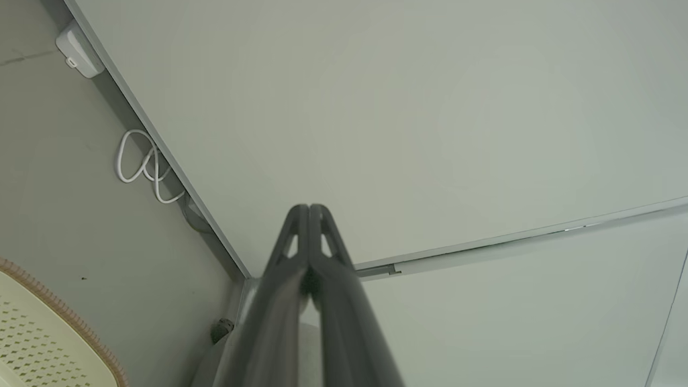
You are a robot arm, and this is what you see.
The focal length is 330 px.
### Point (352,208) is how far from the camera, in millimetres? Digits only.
817

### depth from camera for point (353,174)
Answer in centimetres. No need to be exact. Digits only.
76

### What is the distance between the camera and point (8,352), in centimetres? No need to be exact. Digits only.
36

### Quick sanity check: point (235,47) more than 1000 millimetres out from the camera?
nope

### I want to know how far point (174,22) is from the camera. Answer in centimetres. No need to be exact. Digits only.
57

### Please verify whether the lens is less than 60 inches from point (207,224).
yep

